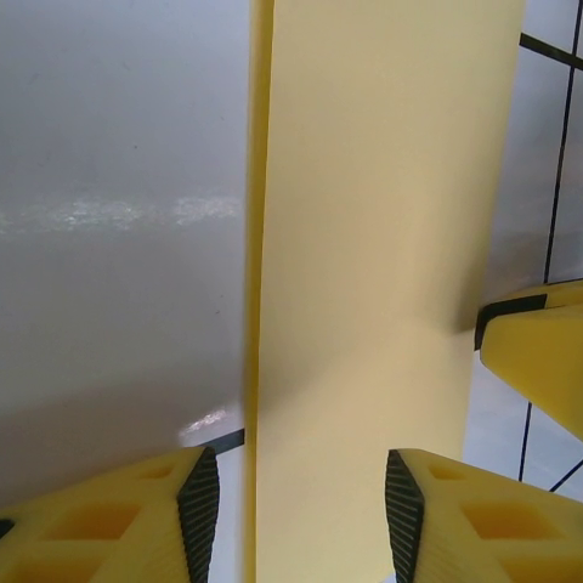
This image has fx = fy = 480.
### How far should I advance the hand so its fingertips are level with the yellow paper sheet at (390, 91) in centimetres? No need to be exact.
about 6 cm

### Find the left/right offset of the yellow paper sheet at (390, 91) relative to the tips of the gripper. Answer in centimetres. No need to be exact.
right 2 cm

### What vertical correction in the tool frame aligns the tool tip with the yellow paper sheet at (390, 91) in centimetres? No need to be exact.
up 6 cm

